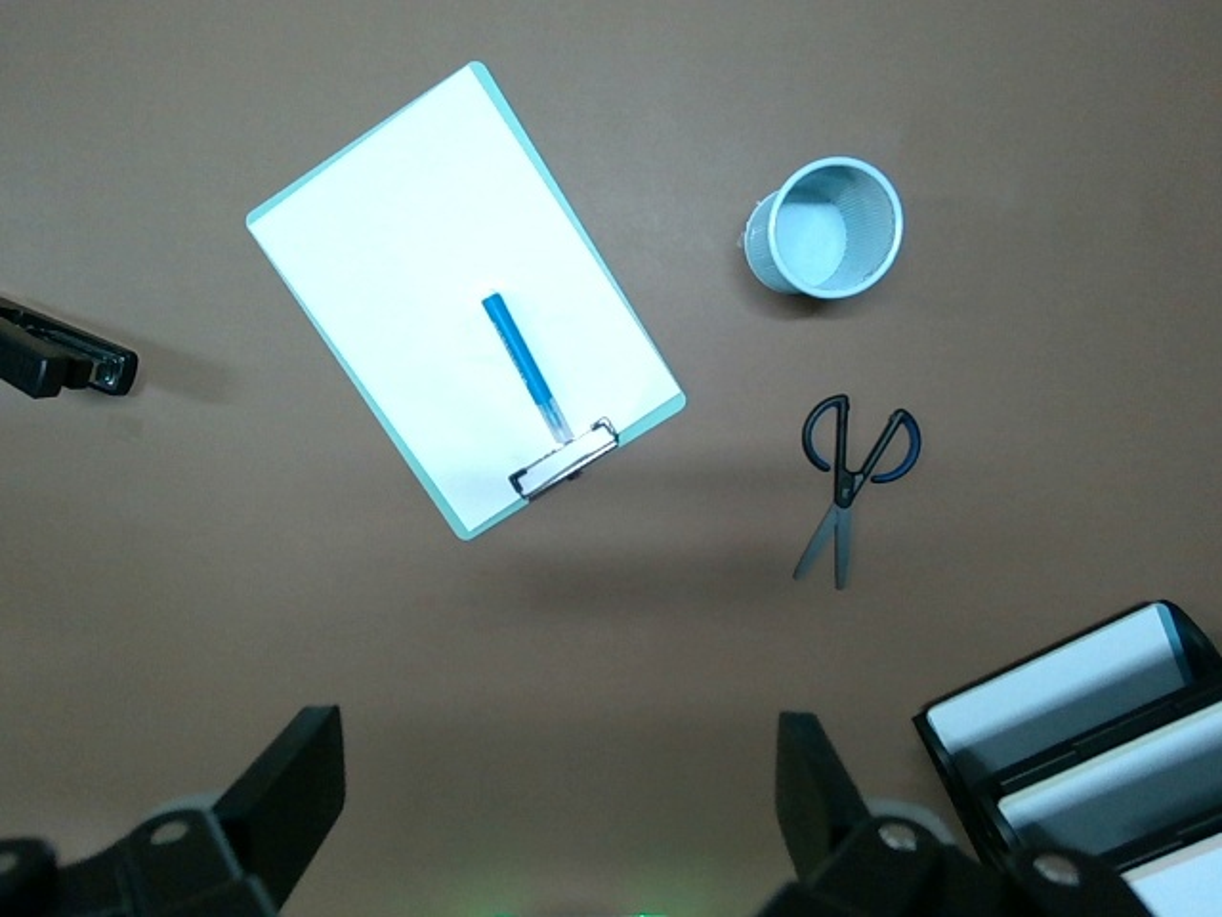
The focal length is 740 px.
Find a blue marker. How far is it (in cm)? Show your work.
Position in the image: (493, 304)
Edges: (489, 295), (565, 442)
Apparent span = √((565 − 489)² + (442 − 295)²) = 165 px
Actual span ≈ 13.1 cm
Distance = focal length × actual span ÷ apparent span = 740 × 13.1 ÷ 165 = 58.8 cm
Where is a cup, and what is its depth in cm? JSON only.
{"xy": [821, 239], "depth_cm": 57.3}
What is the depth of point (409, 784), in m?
0.66
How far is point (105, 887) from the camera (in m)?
0.10
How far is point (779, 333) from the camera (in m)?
0.59
